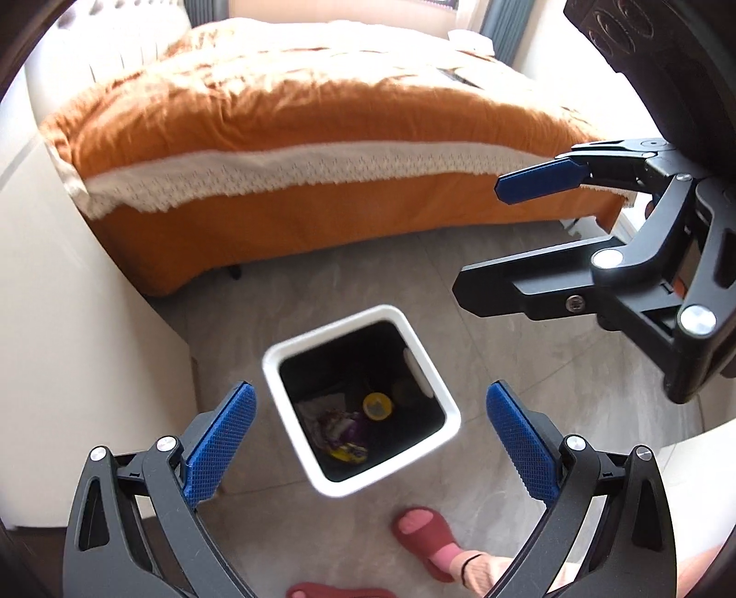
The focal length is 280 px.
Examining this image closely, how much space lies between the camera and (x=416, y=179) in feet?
1.757

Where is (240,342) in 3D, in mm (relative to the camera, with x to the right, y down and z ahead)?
(-318, 87, 646)

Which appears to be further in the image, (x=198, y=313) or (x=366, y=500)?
(x=198, y=313)

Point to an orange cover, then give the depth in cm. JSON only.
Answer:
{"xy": [299, 129], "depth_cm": 37.2}

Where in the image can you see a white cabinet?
[69, 345]

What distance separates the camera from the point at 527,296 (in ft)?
0.209

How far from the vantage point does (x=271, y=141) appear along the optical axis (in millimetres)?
366

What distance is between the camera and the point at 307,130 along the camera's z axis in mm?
378

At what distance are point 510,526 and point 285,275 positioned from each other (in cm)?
91.9

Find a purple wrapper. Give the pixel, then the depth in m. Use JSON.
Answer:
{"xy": [343, 428], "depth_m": 0.498}

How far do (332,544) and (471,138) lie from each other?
2.950ft

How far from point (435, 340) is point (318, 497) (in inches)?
18.96

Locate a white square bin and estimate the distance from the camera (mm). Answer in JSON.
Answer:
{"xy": [331, 329], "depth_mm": 377}

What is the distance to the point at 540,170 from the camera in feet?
0.405

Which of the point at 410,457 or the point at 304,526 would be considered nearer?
the point at 410,457

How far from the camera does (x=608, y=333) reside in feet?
2.765

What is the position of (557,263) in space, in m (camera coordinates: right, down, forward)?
(0.049, -0.011, 0.062)

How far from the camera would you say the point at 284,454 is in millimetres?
538

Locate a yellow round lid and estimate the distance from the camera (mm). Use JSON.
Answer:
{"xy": [377, 405], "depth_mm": 536}

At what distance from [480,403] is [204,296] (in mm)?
790

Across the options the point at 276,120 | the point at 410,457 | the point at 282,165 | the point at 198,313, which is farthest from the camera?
the point at 198,313

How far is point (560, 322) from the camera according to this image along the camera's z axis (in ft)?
2.701
